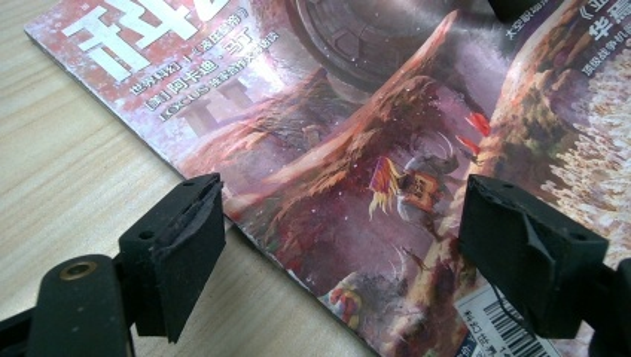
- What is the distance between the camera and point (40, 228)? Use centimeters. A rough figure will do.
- 10 centimeters
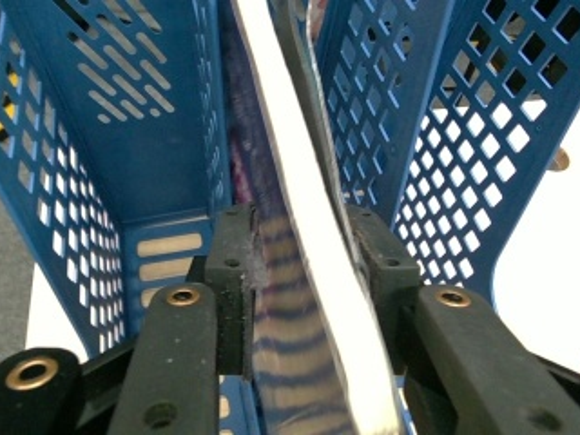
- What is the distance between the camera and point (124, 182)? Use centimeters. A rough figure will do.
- 30 centimeters
